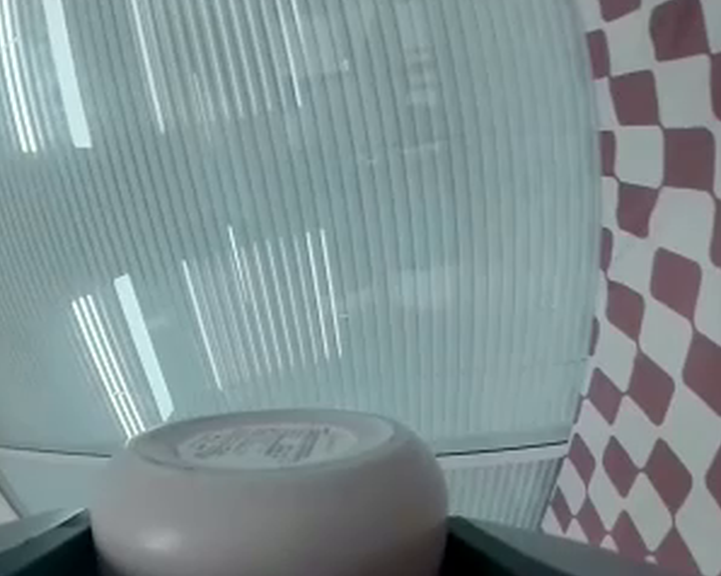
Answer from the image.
the cup at (x=267, y=531) depth (from camera): 0.054 m
camera-to-point at (x=156, y=407) distance: 0.676 m
the cup at (x=267, y=531) → the point at (x=531, y=332) length: 0.670 m
the point at (x=598, y=395) distance from the point at (x=42, y=347): 1.176 m
lens-to-point at (x=44, y=565) distance: 0.044 m
viewer distance to the point at (x=598, y=395): 0.634 m
